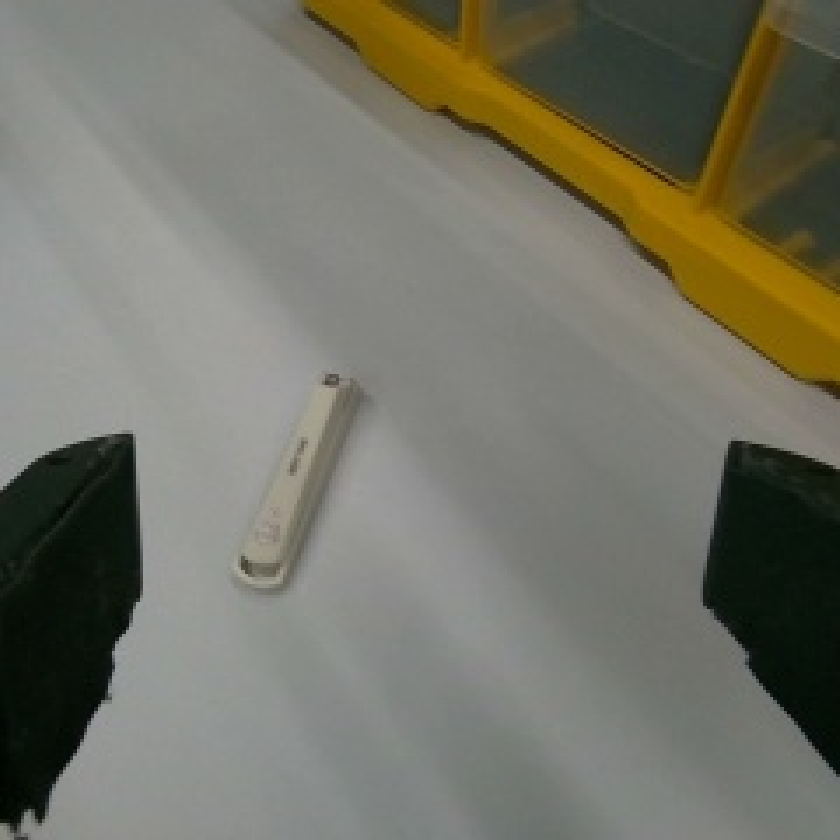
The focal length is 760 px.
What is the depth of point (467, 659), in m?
0.20
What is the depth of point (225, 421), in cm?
24.6
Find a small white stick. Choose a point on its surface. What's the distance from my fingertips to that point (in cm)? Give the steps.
Where the fingertips would meet: at (409, 464), depth ≈ 11.2 cm
Small white stick: at (295, 477), depth ≈ 22.1 cm
Ahead = object depth - fingertip depth = 22.1 - 11.2 = 10.9 cm
Right of the fingertips ≈ -2.4 cm
Down from the fingertips ≈ 1.0 cm
Straight-line distance = √(ahead² + right² + down²) = √(10.9² + (-2.4)² + 1.0²) = 11.2 cm
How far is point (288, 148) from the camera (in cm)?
32.5
